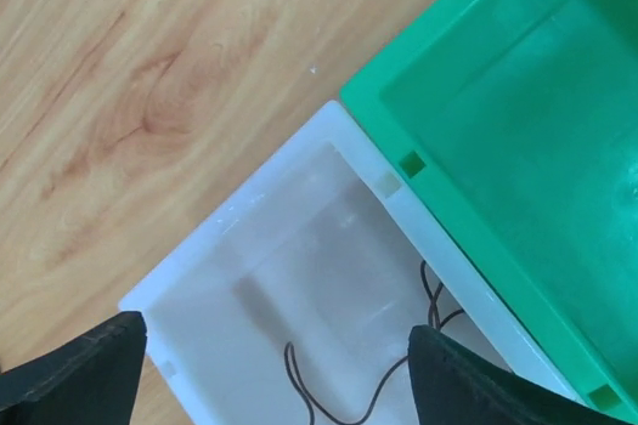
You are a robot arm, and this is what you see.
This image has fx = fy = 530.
Along the gripper's pointing direction, how far is the fingertip plane from the white bin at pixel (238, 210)? [cm] A rough figure will do. Spell it out. -> six centimetres
need to line the fingers up with the white bin, which way, left or right? -> left
